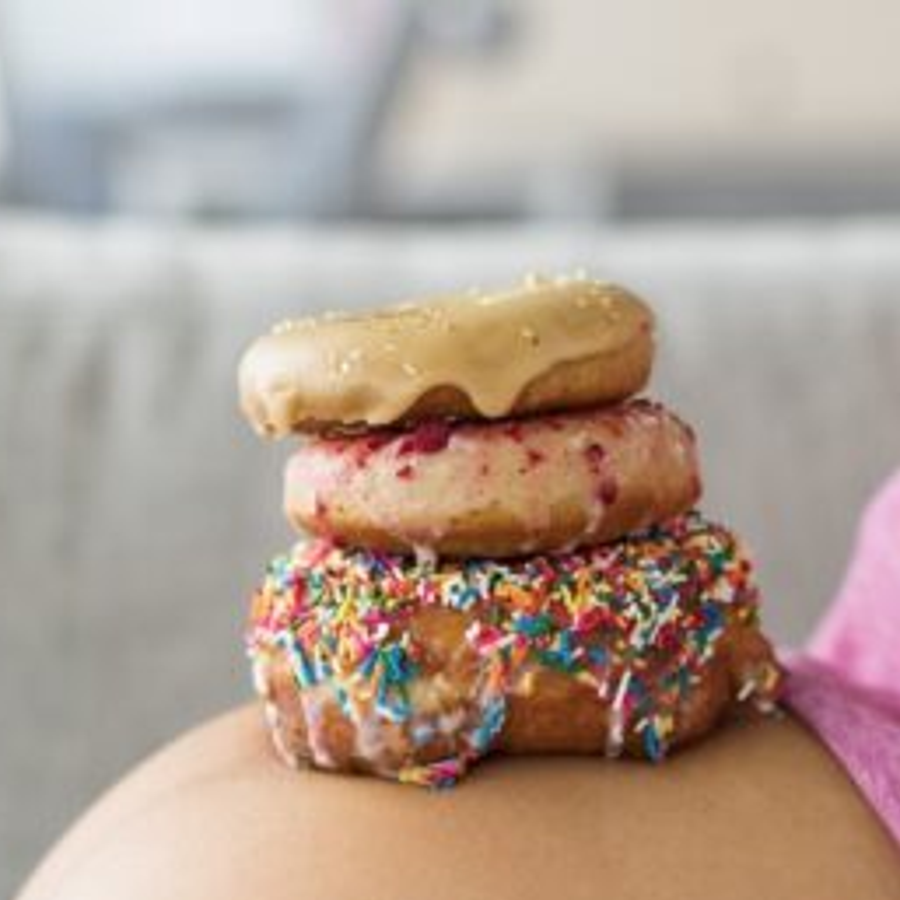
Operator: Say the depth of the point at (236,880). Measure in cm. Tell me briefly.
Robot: Looks like 68.1 cm.
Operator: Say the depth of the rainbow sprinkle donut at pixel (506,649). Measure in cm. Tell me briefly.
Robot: Looks like 66.7 cm.
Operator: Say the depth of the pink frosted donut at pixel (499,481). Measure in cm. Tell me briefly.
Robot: Looks like 66.2 cm.
